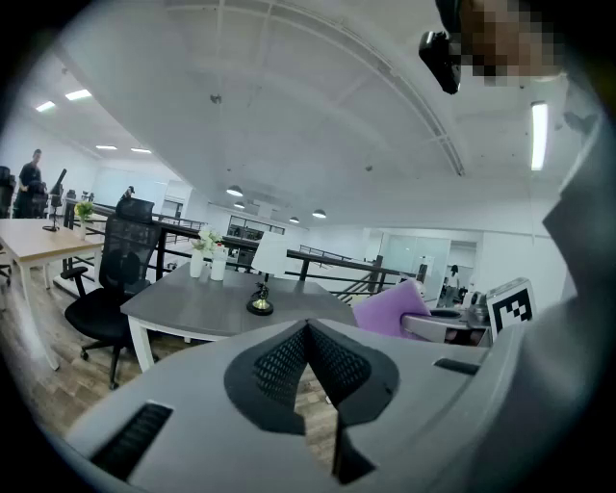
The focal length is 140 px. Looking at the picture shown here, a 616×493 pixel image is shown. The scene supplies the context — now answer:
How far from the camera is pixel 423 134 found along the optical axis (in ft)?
6.160

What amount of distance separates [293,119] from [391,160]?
2.376 m

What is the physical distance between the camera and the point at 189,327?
367mm

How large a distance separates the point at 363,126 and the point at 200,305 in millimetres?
3437

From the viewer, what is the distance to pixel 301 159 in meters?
3.575

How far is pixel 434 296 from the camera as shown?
3688 mm

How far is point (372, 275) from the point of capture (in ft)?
12.959

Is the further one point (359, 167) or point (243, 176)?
point (243, 176)

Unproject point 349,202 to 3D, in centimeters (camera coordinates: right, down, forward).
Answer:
(155.1, -163.9, 520.4)

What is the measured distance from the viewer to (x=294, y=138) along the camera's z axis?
2.892m

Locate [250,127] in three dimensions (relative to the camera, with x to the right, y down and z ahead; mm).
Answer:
(-1292, -2665, 2589)

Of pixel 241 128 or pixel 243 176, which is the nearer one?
pixel 241 128

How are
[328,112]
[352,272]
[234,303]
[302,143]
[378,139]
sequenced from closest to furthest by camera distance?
[234,303], [328,112], [378,139], [302,143], [352,272]

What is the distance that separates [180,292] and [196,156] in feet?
13.721

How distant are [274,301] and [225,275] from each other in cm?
46.3

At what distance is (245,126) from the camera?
8.371 feet

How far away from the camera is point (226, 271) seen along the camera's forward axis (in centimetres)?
108.5
